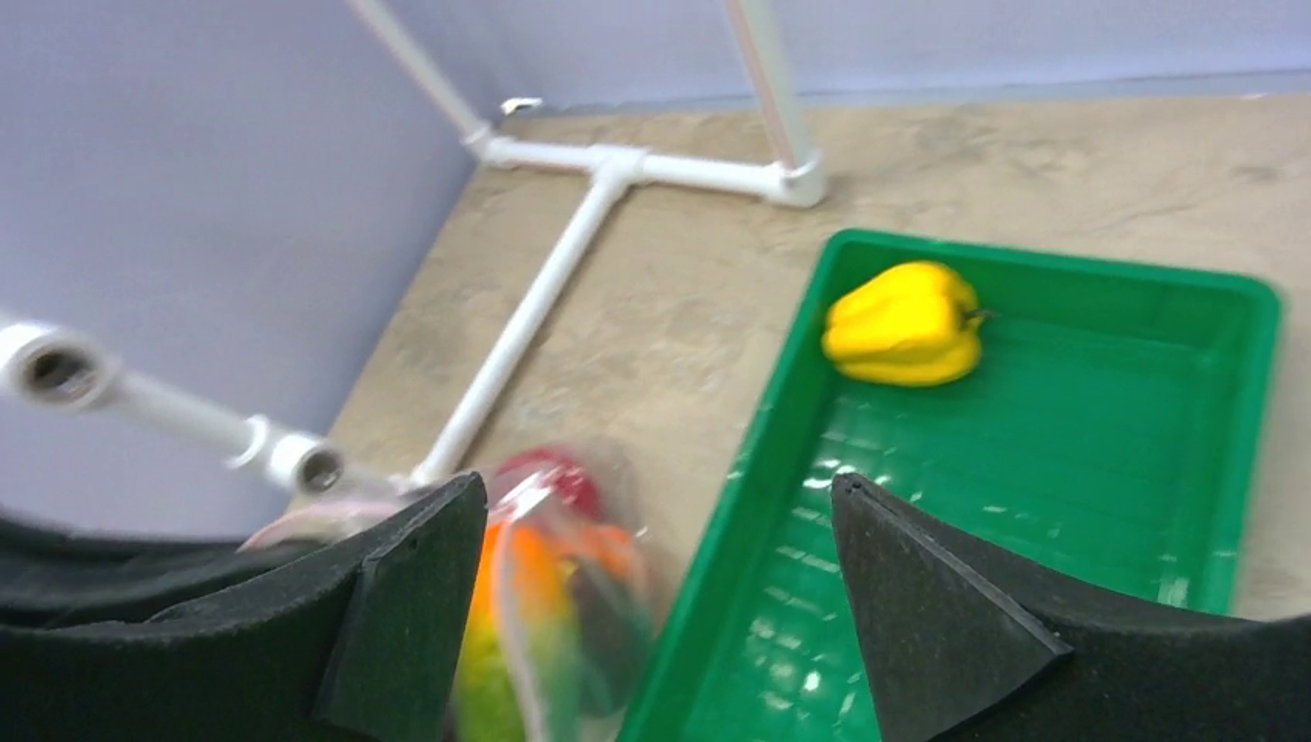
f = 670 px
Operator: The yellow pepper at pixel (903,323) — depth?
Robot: About 40.2 centimetres
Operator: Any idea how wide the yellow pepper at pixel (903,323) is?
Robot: About 9.5 centimetres
